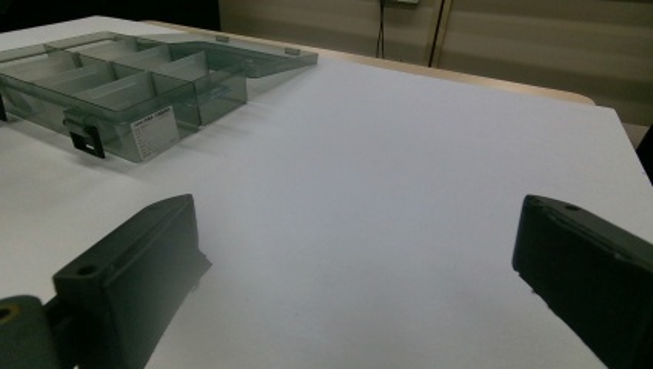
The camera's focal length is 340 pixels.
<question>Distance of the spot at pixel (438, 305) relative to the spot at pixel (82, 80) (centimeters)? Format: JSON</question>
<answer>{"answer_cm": 31}</answer>
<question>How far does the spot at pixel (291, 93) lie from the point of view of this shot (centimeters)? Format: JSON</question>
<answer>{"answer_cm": 34}</answer>
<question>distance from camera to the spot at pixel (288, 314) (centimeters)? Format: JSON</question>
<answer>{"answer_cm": 15}</answer>
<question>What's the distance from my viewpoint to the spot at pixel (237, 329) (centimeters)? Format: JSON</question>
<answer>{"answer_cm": 14}</answer>
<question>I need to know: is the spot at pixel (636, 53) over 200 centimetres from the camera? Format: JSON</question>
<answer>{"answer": false}</answer>
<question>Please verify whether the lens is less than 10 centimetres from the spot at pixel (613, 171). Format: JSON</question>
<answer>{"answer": false}</answer>
